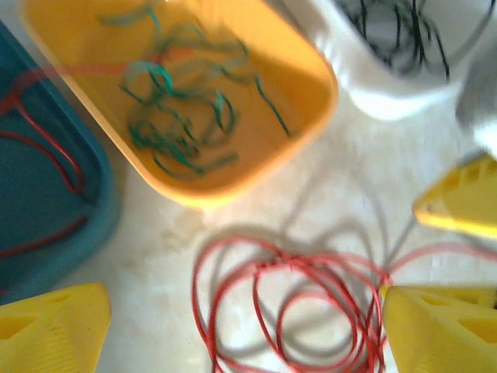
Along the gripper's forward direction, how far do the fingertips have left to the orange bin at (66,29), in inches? 9.2 in.
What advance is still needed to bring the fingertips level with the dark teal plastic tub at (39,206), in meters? 0.143 m.
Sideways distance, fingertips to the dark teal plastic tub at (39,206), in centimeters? 16.7 cm left.
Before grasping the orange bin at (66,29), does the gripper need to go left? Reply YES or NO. YES.
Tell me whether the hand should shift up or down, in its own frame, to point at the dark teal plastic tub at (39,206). Down.
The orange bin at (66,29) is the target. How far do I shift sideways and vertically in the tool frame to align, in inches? 6.3 in left, then 3.2 in up.
